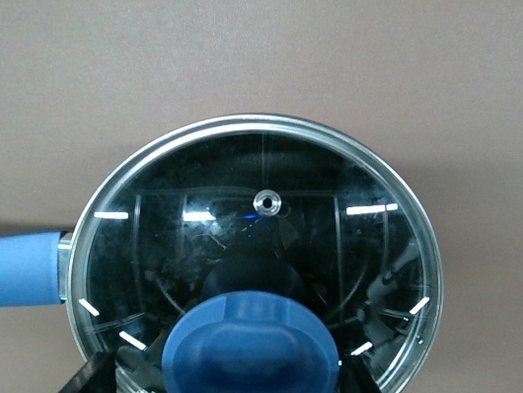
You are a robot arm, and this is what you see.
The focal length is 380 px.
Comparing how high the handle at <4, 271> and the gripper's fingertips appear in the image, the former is higher.
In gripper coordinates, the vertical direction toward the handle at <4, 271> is up.
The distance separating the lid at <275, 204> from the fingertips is 70 mm.
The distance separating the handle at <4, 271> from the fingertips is 116 mm.
